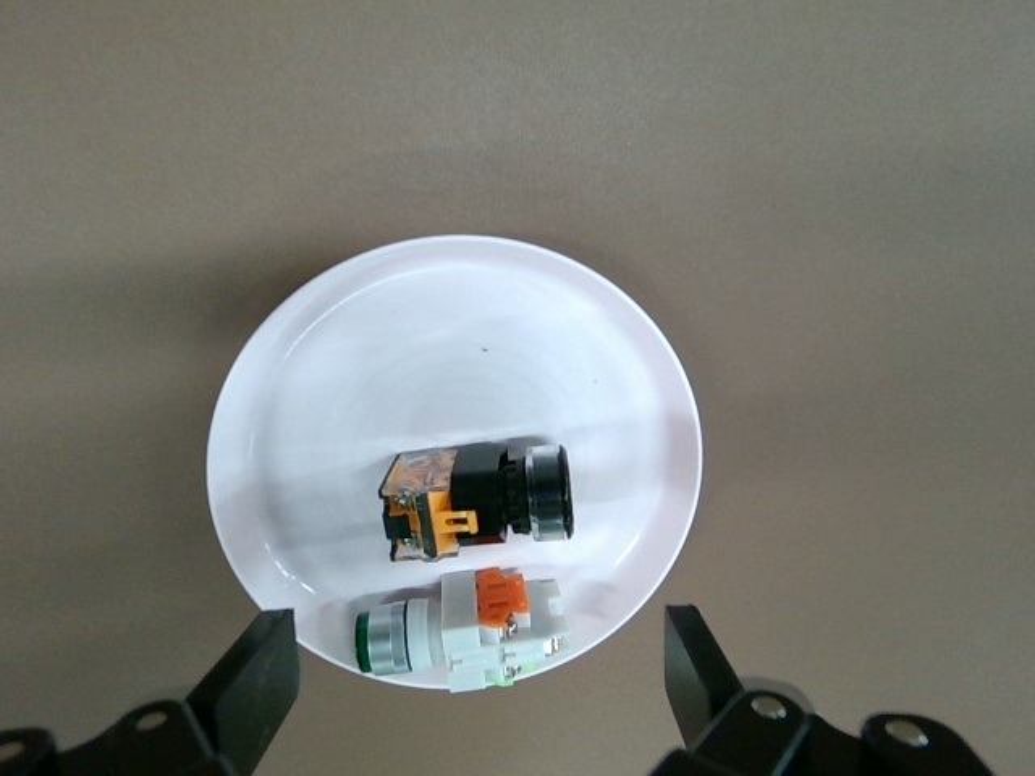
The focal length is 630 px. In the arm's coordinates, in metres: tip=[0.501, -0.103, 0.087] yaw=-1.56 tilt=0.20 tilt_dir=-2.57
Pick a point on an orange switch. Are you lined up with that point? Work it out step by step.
Orange switch: pixel (473, 503)
Going straight down, the gripper lands at: (470, 518)
Offset right in the image ≈ 0.001 m
Offset up in the image ≈ 0.005 m
Image right, in the arm's axes = (cos(yaw), sin(yaw)) = (cos(-1.56), sin(-1.56)) = (0.011, -1.000)
Image up, in the arm's axes = (-sin(yaw), cos(yaw)) = (1.000, 0.011)
Move = offset right × image right + offset up × image up = 0.001 × (0.011, -1.000) + 0.005 × (1.000, 0.011) = (0.005, -0.001) m
New position = tip + move = (0.501, -0.103) + (0.005, -0.001) = (0.506, -0.104) m
Distance to move = √(0.005² + (-0.001)²) = 0.005 m
Lined up (within 0.02 m)? 0.005 < 0.02, so yes
